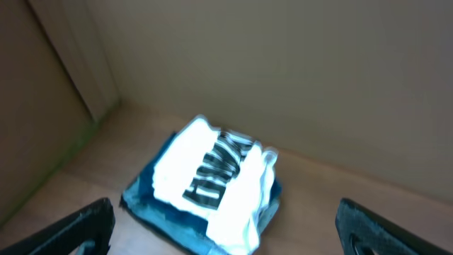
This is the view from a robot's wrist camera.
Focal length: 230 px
In the direction the fingers point, how far is the white cloth near (241, 194) ahead of the jaws? -> 9.8 in
How far left or right should I steer the arm to line up with the white cloth near (241, 194)? -> right: 1.1 in
